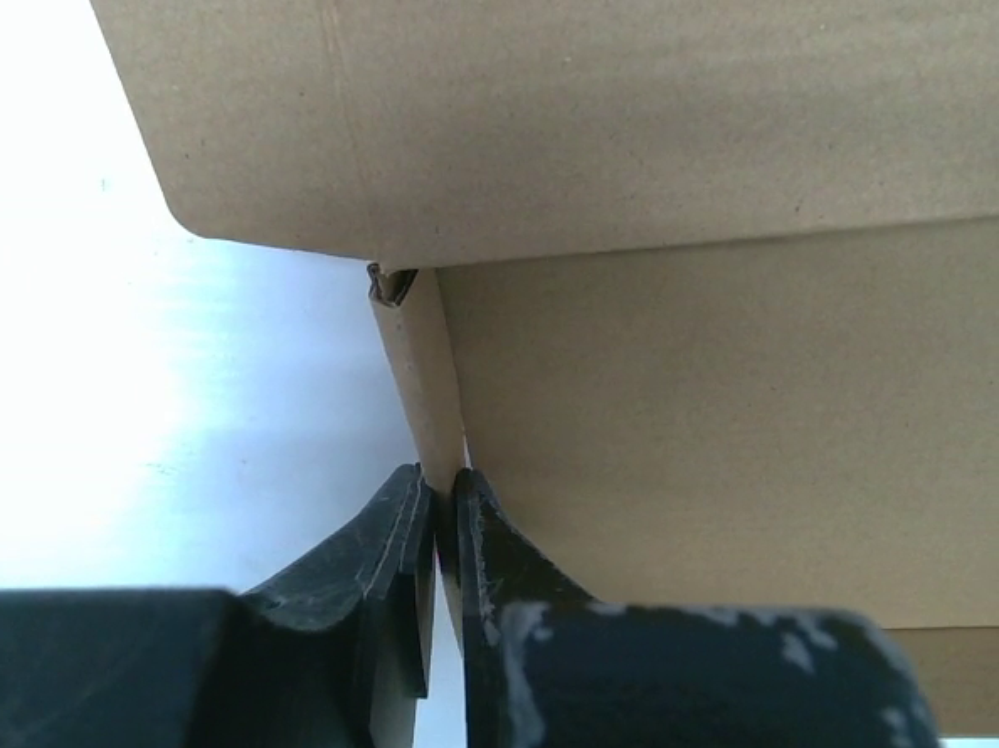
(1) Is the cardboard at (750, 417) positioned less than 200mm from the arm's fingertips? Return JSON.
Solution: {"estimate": true}
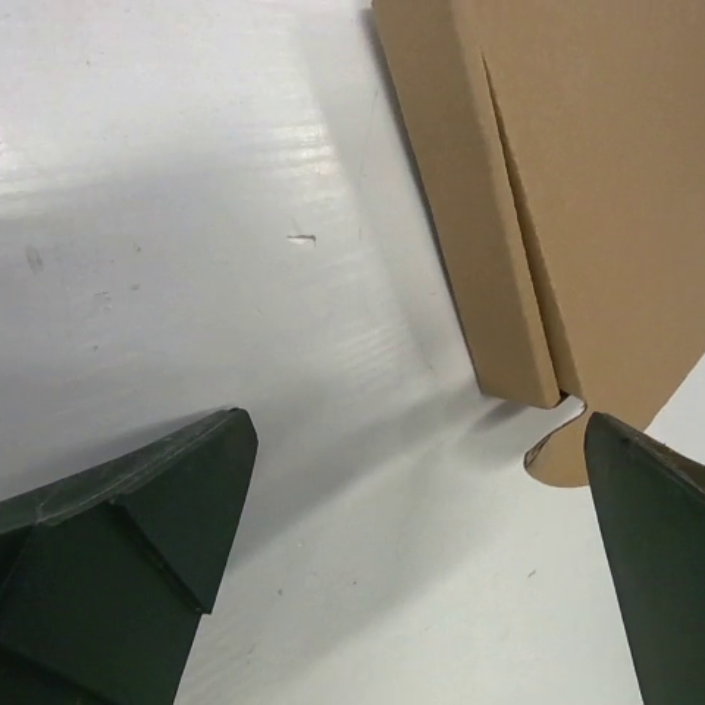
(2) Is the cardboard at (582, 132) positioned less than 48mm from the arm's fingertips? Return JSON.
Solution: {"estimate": false}
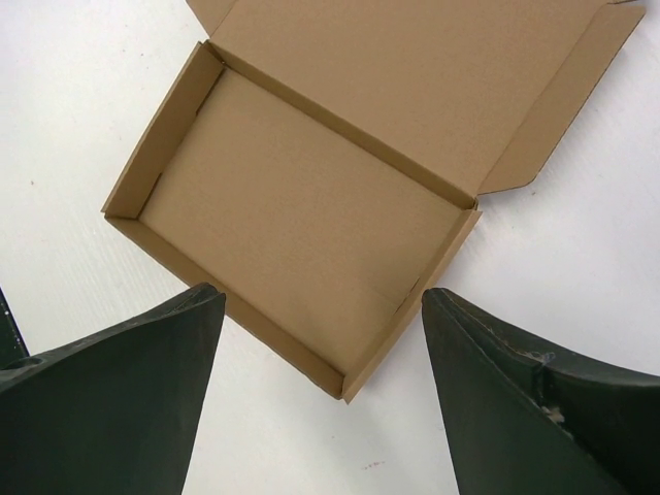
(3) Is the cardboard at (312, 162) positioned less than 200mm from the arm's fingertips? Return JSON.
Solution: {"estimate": true}
